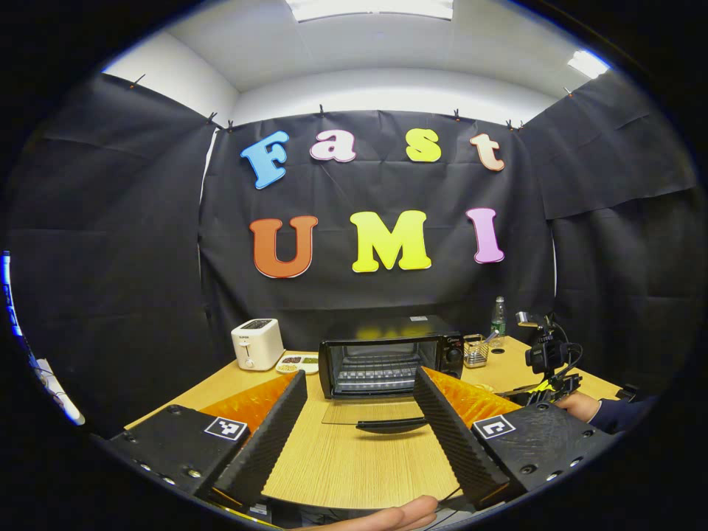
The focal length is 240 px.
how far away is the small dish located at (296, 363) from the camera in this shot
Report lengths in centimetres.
Depth: 71.0 centimetres.
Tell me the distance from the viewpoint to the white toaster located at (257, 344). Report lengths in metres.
Around 0.644 metres.
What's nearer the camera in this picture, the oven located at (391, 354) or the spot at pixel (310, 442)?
The spot at pixel (310, 442) is closer to the camera.
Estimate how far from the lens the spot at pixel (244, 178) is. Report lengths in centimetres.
It's about 100.7 centimetres away.
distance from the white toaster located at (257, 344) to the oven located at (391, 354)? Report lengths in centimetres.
The distance is about 41.4 centimetres.
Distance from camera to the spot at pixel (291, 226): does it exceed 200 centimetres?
No.
